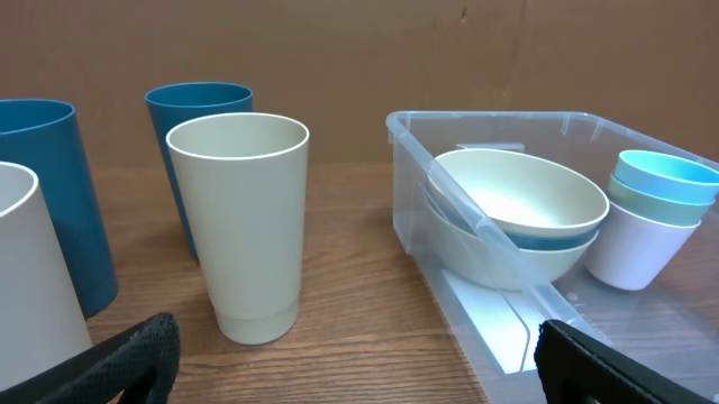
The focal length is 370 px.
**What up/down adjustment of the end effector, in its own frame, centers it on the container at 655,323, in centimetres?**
The up/down move of the end effector in its own frame that lines it up with the container at 655,323 is 17.4 centimetres down.

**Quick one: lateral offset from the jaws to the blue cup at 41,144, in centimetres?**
From here, 20.5 centimetres left.

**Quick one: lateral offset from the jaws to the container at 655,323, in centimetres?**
From here, 27.2 centimetres right.

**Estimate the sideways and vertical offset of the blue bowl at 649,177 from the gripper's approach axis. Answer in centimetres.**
Aligning the claw with the blue bowl at 649,177 in the end effector's frame takes 24.4 centimetres right and 4.3 centimetres down.

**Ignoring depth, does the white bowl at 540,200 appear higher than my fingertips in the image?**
Yes.

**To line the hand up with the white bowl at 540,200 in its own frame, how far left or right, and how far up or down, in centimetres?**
Move the gripper 20.0 centimetres right and 10.3 centimetres down.

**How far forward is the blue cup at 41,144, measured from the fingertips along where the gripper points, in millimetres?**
154 millimetres ahead.

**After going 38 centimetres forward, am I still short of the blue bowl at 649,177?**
no

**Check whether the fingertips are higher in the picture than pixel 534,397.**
Yes.

